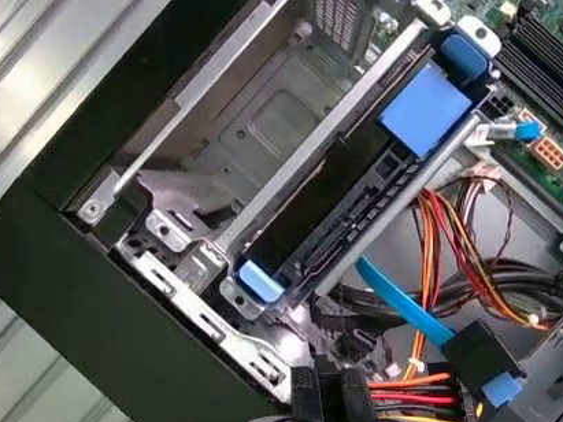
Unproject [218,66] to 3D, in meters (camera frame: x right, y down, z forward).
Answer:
(-0.021, -0.048, 0.178)

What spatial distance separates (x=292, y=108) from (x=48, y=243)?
195 mm

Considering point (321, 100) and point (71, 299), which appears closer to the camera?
point (71, 299)

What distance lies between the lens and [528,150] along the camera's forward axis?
1.031 ft

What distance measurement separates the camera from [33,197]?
179mm

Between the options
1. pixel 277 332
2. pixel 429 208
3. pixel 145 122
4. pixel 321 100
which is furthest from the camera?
pixel 321 100

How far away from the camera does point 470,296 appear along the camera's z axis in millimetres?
281

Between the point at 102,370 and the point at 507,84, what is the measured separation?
0.266 metres

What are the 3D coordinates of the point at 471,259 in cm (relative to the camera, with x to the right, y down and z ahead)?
(9.5, 2.4, 26.9)

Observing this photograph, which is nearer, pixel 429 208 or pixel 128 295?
pixel 128 295

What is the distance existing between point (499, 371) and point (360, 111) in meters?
0.099

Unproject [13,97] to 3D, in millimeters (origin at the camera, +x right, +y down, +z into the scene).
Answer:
(-177, -75, 357)

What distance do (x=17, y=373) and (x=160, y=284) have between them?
0.806ft

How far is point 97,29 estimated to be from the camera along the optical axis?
0.350 m

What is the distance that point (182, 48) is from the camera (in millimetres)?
173

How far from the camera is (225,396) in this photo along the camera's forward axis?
18.0 cm

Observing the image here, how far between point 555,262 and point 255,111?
0.684 ft

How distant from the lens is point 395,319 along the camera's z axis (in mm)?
273

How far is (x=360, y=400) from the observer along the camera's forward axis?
128 mm

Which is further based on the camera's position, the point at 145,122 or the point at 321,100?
the point at 321,100

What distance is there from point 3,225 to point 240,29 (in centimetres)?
10.1

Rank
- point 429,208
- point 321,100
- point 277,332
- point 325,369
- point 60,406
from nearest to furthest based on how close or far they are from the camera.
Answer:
point 325,369
point 277,332
point 429,208
point 321,100
point 60,406

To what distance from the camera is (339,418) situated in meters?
0.131
